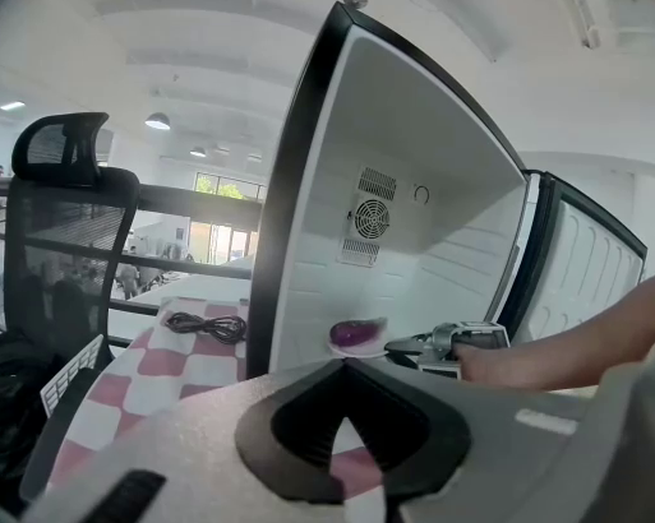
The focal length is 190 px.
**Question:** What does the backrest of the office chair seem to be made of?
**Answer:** Black mesh

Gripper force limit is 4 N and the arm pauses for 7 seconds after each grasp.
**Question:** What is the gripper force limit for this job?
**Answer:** 4 N

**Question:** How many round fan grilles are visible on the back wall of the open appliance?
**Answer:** One

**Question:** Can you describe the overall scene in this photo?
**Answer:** An open appliance with a white interior stands in a bright, open indoor space, with a purple item on a light plate inside it and a person's arm reaching in from the right. To the left are a black office chair and a table with a checkered cloth. Part of a gripper fills the bottom of the view.

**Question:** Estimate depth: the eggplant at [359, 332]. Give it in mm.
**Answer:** 356

